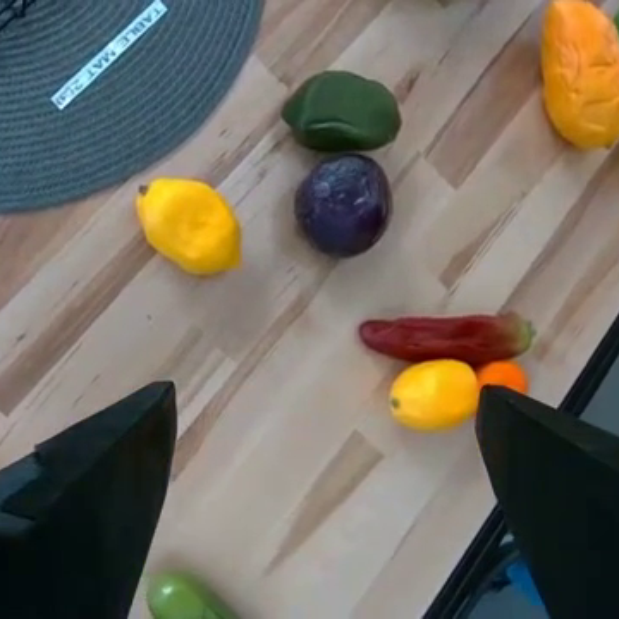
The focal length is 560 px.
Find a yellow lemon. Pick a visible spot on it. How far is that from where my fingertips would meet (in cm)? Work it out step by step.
Where the fingertips would meet: at (339, 412), depth ≈ 11.0 cm
Yellow lemon: at (434, 389), depth ≈ 36.7 cm
Ahead = object depth − fingertip depth = 36.7 − 11.0 = 25.7 cm
Right of the fingertips ≈ 8.6 cm
Down from the fingertips ≈ 3.0 cm
Total distance = √(ahead² + right² + down²) = √(25.7² + 8.6² + 3.0²) = 27.3 cm
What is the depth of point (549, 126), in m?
0.455
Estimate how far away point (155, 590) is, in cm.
32.9
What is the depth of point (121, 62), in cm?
35.0
